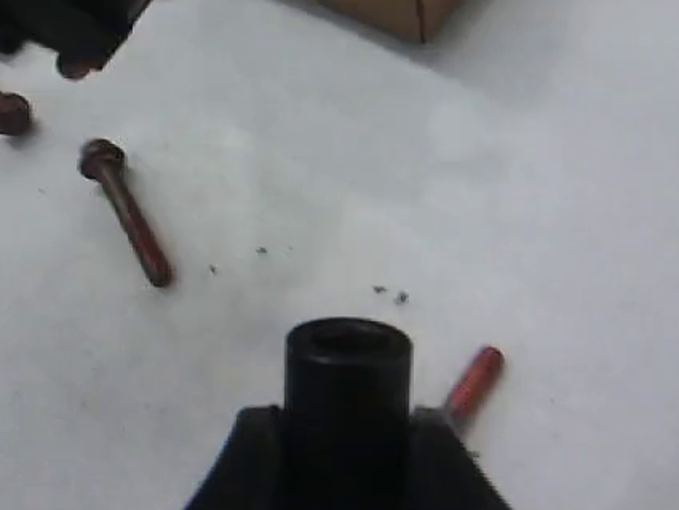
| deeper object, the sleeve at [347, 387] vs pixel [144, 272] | pixel [144, 272] |
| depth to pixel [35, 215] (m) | 0.34 |
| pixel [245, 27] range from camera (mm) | 373 |
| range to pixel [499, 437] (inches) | 10 |
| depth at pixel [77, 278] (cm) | 32 |
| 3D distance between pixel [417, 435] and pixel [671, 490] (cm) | 18 |
